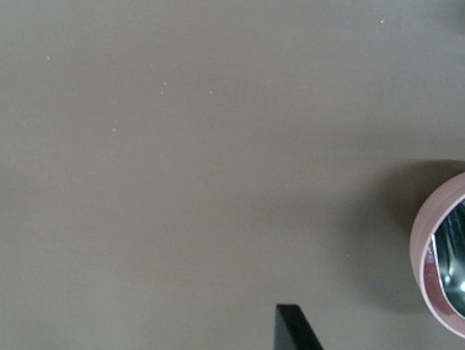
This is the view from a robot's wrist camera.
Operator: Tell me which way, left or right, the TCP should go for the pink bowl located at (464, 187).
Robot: right
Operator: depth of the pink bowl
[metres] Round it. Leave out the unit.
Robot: 0.46
